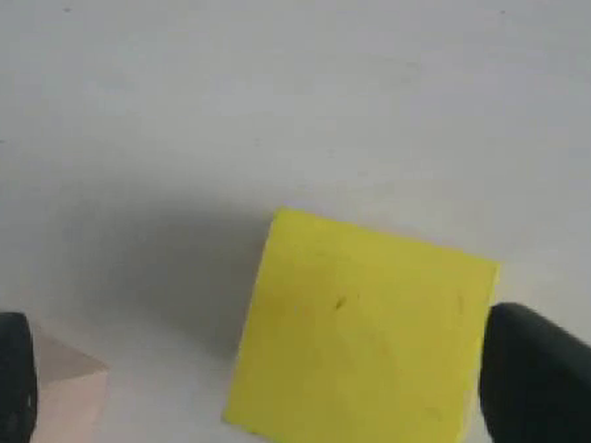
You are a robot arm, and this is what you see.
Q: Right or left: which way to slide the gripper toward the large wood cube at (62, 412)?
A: Left
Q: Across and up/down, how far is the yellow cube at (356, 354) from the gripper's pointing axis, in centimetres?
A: Right 2.5 centimetres and down 2.5 centimetres
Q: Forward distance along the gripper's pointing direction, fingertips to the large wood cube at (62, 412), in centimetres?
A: 9.0 centimetres
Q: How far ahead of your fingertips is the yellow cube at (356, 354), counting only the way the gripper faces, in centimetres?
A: 3.5 centimetres
